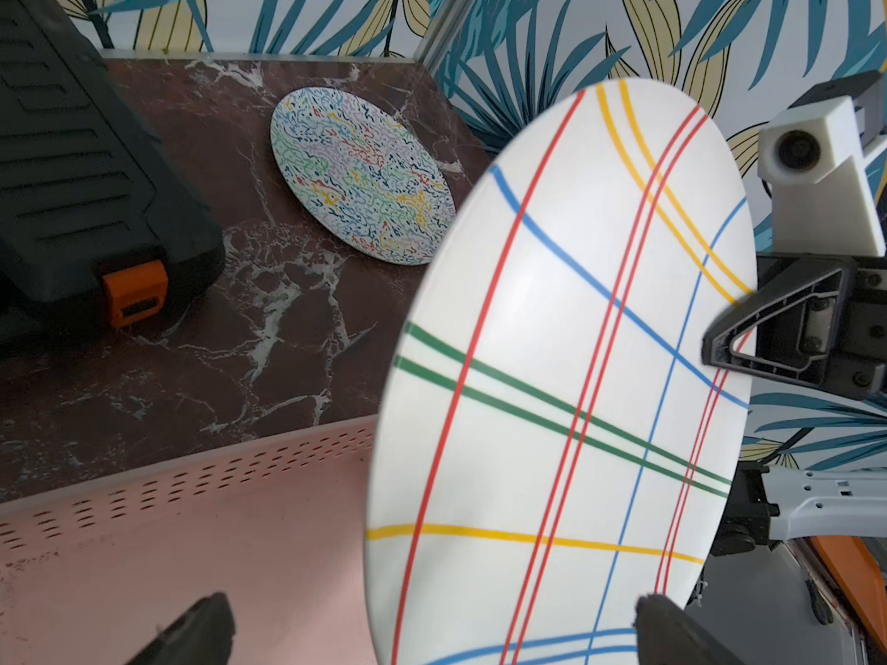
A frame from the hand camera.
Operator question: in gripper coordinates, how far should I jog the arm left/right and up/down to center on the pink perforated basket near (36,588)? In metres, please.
Left by 0.227 metres, down by 0.125 metres.

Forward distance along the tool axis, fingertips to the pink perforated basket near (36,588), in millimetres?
102 millimetres.

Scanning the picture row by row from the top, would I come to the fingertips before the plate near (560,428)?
No.

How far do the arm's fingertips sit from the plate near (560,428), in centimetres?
8.0 centimetres.

